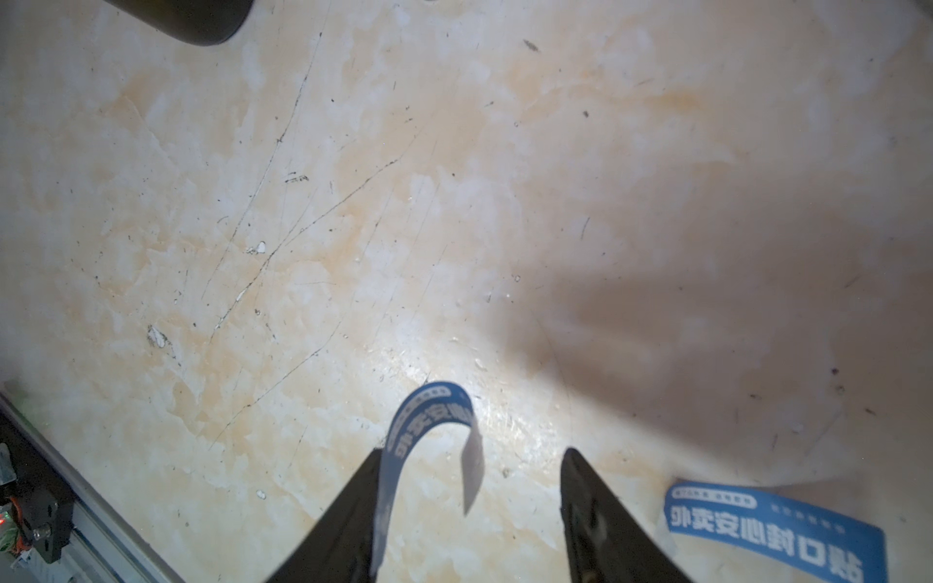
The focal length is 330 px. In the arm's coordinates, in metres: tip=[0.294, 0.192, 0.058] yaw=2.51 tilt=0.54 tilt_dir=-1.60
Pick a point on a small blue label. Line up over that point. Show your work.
Small blue label: pixel (798, 533)
Where the gripper would land: (510, 405)
Error right in the picture ~ 0.100 m
Error up in the picture ~ -0.027 m
Picture right, in the arm's axes = (cos(yaw), sin(yaw)) = (cos(2.51), sin(2.51)) = (-0.807, 0.590)
Picture up, in the arm's axes = (-sin(yaw), cos(yaw)) = (-0.590, -0.807)
Move = error right * picture right + error up * picture up = 0.100 * (-0.807, 0.590) + (-0.027) * (-0.590, -0.807) = (-0.065, 0.081) m
Goal = tip + move = (0.294, 0.192) + (-0.065, 0.081) = (0.229, 0.273) m
Distance to move = sqrt((-0.065)**2 + 0.081**2) = 0.104 m
Already lined up (within 0.02 m)? 0.104 >= 0.02, so no
